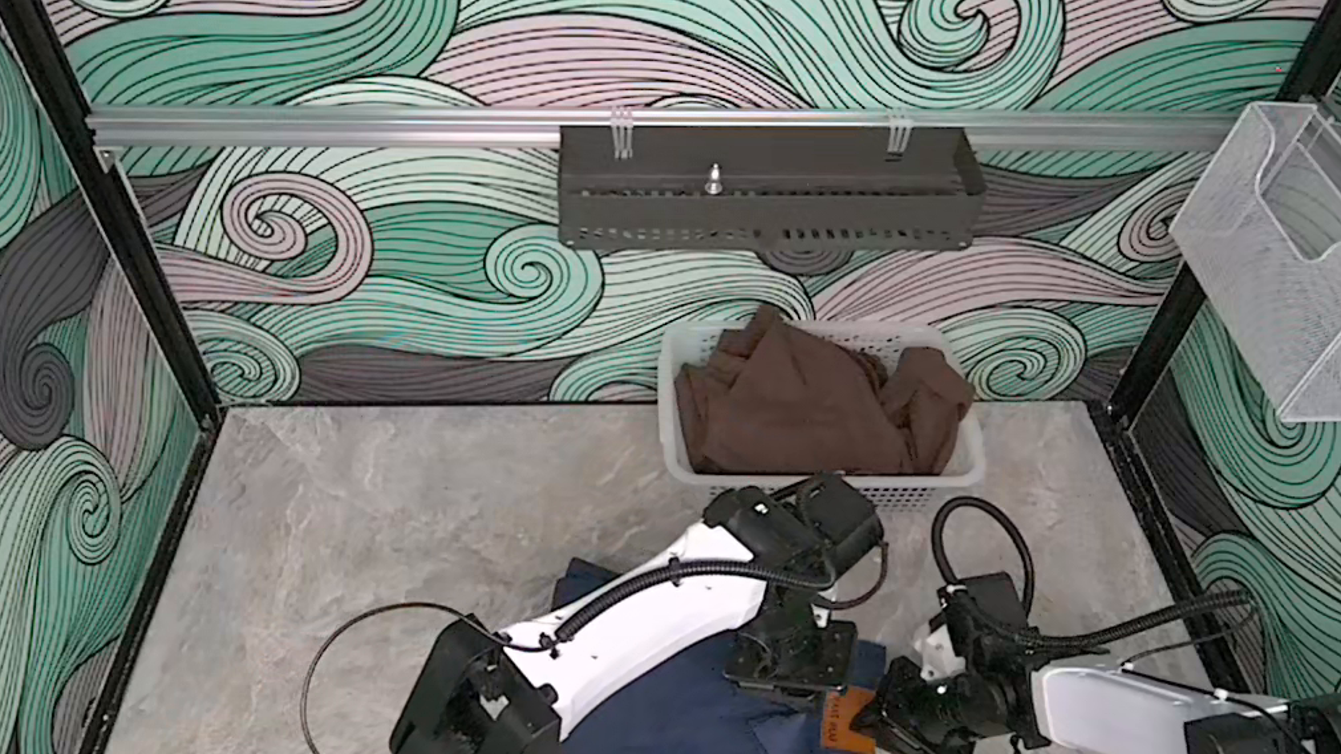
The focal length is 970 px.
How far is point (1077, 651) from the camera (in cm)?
71.0
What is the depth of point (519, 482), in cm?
117.0
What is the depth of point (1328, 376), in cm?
81.0
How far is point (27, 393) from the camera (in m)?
0.922
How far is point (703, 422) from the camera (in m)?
1.132
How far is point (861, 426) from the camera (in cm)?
111.7
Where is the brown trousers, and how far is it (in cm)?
(774, 394), 113.5 cm
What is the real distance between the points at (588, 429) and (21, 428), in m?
0.615
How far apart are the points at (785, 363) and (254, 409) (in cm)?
69.2
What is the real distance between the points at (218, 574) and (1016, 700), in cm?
83.2
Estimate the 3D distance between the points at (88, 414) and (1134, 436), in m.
1.281
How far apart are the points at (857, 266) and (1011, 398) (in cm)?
31.2
